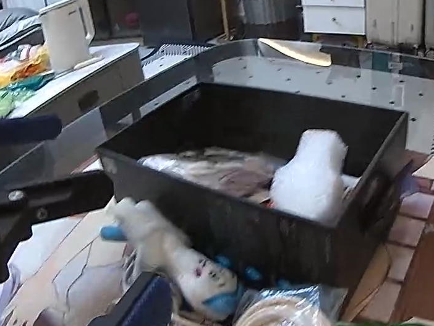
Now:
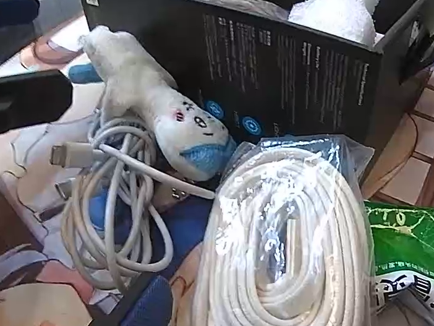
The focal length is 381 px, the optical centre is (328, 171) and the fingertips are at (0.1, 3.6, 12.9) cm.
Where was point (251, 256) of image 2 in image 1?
out of view
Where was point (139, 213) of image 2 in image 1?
out of view
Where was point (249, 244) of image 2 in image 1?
out of view
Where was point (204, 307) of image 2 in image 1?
out of view
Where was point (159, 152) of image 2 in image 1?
[184, 299]
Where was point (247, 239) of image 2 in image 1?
out of view
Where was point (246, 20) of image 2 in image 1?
[239, 202]
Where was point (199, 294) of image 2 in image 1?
out of view
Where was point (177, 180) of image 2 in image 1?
[201, 322]
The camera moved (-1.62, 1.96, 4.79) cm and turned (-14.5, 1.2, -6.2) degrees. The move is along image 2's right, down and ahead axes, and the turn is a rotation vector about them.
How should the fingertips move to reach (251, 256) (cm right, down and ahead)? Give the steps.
Match in image 1: out of view, so can't triangulate
Estimated depth ≈ 11.8 cm
Right of the camera = (x - centre x) * depth / focal length = (251 - 328) * 11.8 / 381 = -2.4 cm
Down from the camera = (y - centre y) * depth / focal length = (256 - 171) * 11.8 / 381 = 2.6 cm
Offset = (right, down, depth) - fingertips = (-2.4, 2.6, 11.8) - (0.1, 3.6, 12.9) = (-2.5, -1.0, -1.1) cm
Between the fingers? maybe
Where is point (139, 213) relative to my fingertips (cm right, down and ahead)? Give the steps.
Match in image 1: out of view, so can't triangulate
Estimated depth ≈ 13.5 cm
Right of the camera ≈ -7.4 cm
Down from the camera ≈ 1.6 cm
Offset = (right, down, depth) - fingertips = (-7.4, 1.6, 13.5) - (0.1, 3.6, 12.9) = (-7.5, -2.0, 0.6) cm
Between the fingers? no
